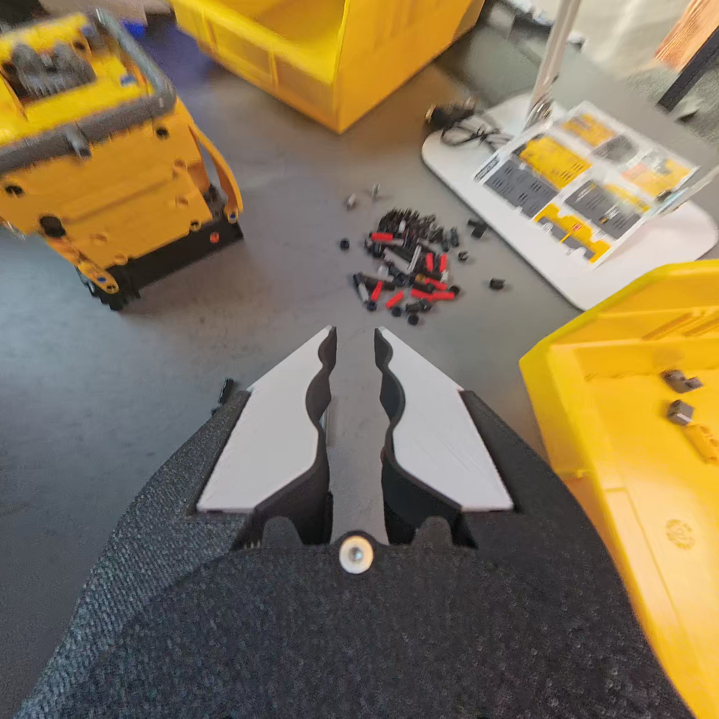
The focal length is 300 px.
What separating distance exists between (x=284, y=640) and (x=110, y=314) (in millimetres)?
243

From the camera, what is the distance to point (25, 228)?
0.137m

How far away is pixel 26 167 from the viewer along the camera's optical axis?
0.407 feet

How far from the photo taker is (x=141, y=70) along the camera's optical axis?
0.142m

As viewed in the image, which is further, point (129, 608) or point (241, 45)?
point (241, 45)

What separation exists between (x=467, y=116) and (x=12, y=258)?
401mm

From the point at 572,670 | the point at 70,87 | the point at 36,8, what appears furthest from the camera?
the point at 36,8

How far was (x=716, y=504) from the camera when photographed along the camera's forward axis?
172 mm

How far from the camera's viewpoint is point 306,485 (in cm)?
6.8

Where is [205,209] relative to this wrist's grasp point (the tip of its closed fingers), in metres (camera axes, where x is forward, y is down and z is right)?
(0.038, -0.080, -0.097)

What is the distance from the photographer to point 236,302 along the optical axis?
217 mm

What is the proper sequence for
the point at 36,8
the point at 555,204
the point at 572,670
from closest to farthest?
the point at 572,670 → the point at 36,8 → the point at 555,204

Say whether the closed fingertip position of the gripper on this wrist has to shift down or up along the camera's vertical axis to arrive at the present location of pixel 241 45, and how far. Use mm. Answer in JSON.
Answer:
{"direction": "up", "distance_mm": 253}

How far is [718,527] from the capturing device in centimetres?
16.8

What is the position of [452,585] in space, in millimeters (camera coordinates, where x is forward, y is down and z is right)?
(48, 36, 15)

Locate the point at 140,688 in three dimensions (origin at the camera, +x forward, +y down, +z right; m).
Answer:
(0.038, 0.042, -0.028)

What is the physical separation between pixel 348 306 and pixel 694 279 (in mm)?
170

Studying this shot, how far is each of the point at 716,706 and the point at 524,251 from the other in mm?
267

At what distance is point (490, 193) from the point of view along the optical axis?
0.847 ft

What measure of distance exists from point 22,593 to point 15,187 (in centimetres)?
19.1

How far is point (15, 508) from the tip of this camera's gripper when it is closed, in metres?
0.210

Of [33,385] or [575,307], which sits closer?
[33,385]

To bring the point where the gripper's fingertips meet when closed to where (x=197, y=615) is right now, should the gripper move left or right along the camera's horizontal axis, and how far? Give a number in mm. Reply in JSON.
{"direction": "left", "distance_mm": 24}

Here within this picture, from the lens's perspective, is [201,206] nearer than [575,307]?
Yes

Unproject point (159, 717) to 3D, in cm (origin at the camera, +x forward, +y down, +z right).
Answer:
(3.6, 4.3, -2.4)

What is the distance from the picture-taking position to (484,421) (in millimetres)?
84
